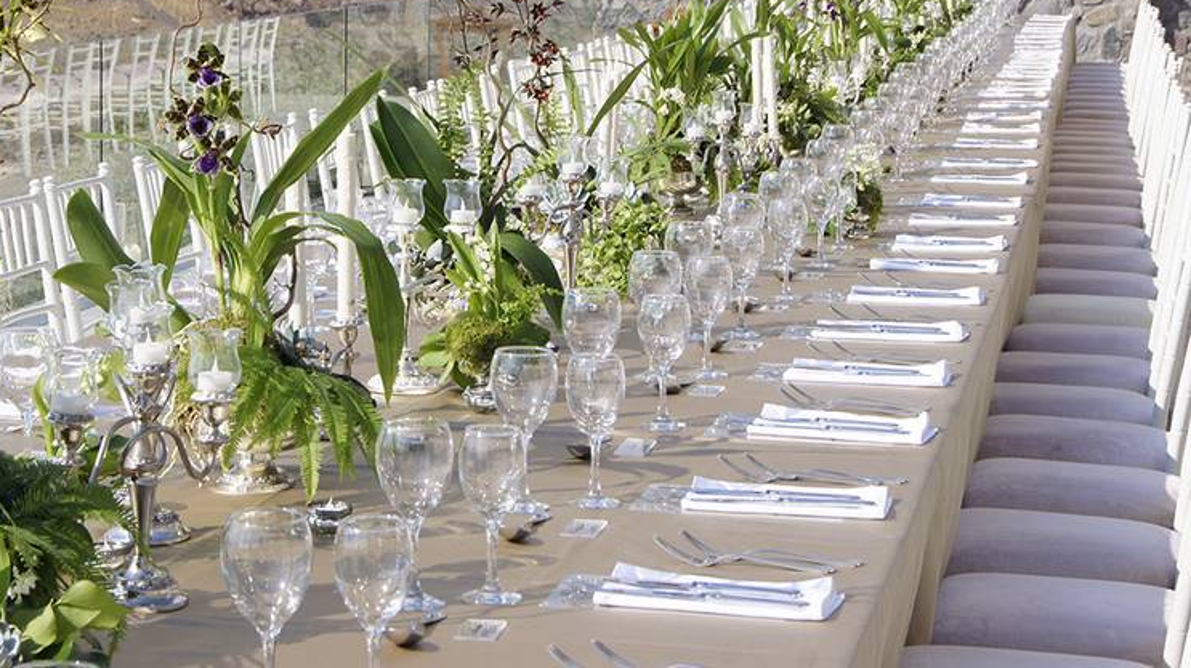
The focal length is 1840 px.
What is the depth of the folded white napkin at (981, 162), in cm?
530.9
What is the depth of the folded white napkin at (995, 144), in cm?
578.5
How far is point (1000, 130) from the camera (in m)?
6.08
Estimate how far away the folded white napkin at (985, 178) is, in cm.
500.0
